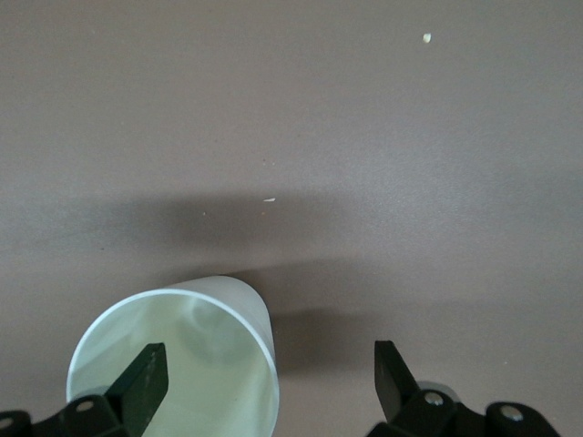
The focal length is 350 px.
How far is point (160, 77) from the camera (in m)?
0.202
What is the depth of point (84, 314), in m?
0.208
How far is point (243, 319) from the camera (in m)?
0.122
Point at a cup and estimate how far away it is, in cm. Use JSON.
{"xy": [211, 323], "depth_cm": 20.5}
